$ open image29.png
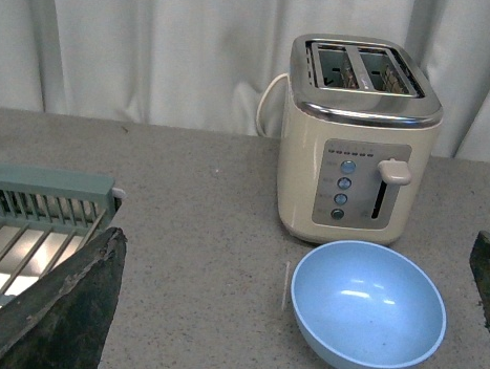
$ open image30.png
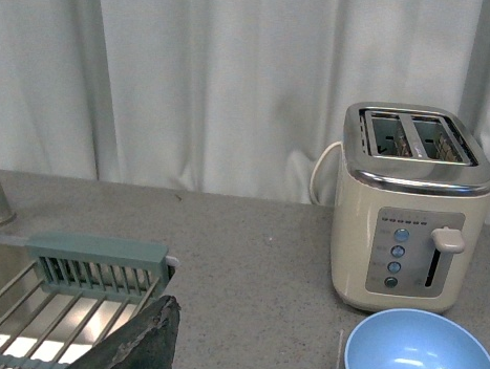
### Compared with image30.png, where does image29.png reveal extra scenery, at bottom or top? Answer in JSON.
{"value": "bottom"}

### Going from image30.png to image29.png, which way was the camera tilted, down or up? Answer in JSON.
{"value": "down"}

